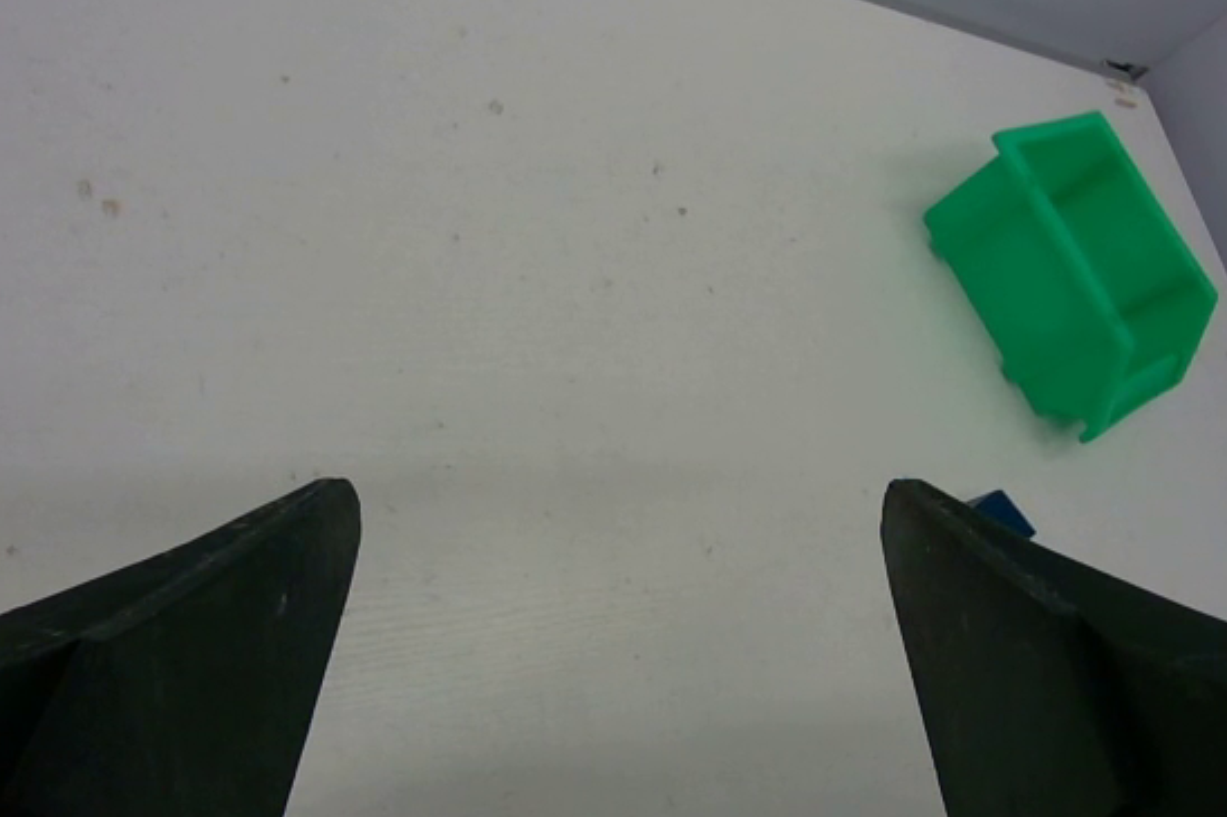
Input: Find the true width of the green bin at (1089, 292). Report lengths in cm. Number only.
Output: 13.5
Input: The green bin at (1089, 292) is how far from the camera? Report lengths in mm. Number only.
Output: 485
